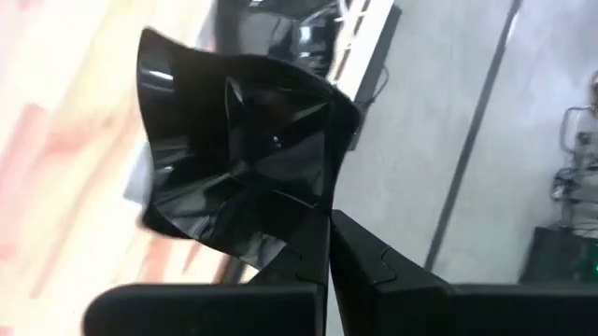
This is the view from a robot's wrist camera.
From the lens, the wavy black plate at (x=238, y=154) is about 127mm away.
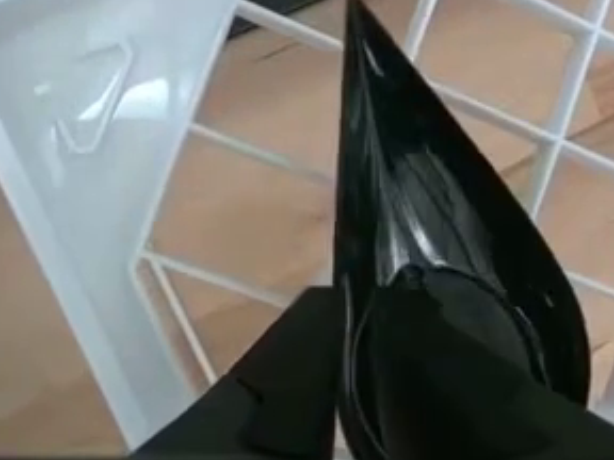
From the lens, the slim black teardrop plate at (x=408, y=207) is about 112mm away.
